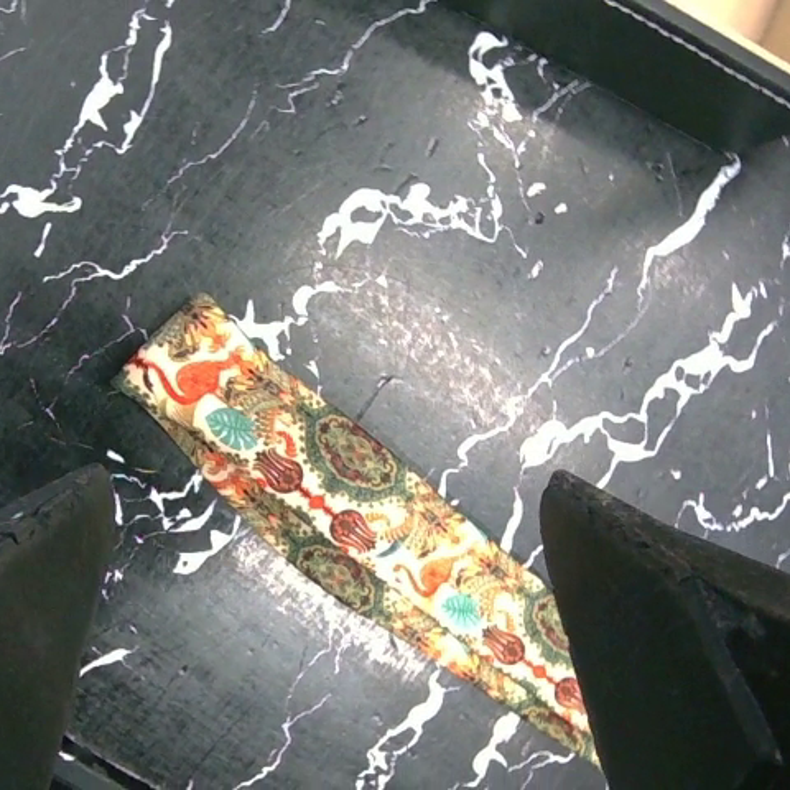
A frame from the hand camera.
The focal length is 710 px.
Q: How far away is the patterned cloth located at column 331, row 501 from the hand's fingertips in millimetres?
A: Measured from the fingertips, the patterned cloth is 86 mm away.
